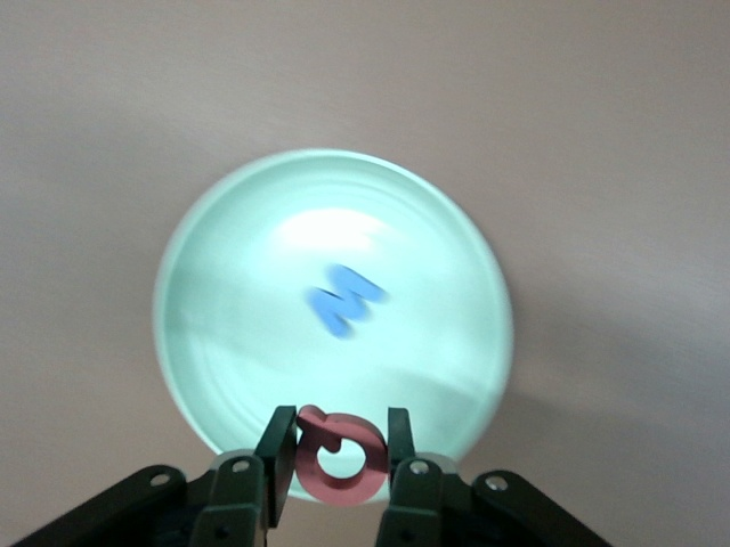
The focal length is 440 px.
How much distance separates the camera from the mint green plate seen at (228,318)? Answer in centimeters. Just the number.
27.2
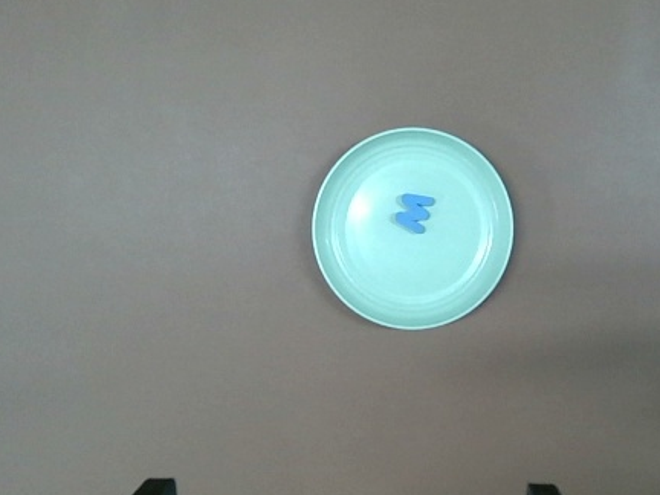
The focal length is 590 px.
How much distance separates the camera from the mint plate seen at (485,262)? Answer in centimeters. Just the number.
58.9
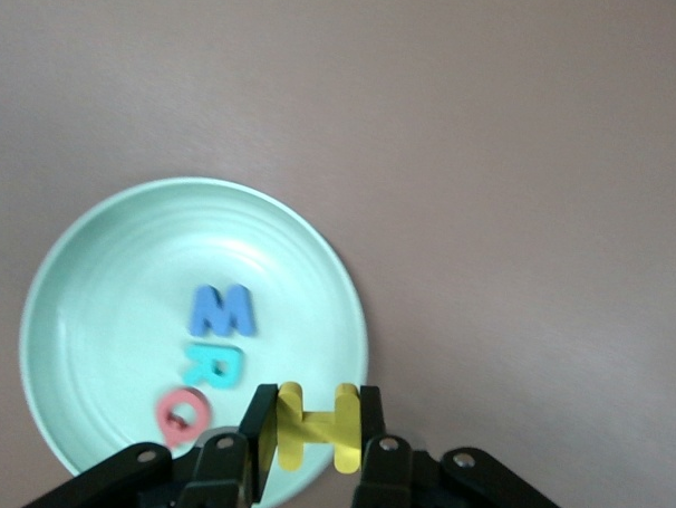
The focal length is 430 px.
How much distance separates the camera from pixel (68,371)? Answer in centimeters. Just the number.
26.4
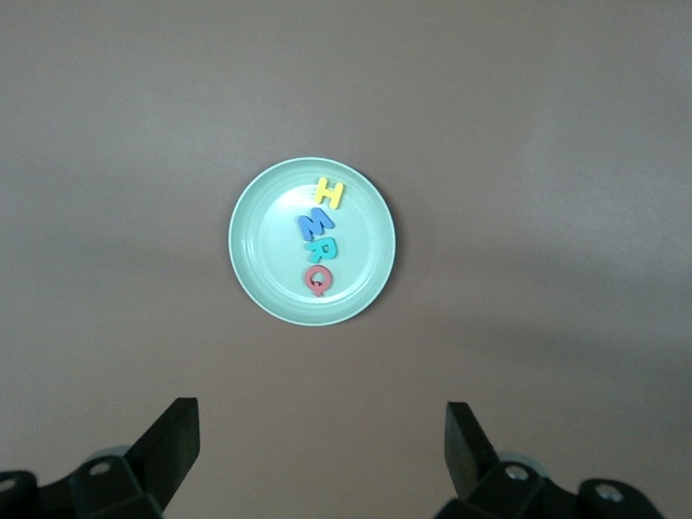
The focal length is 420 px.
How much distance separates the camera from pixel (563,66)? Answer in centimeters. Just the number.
46.4
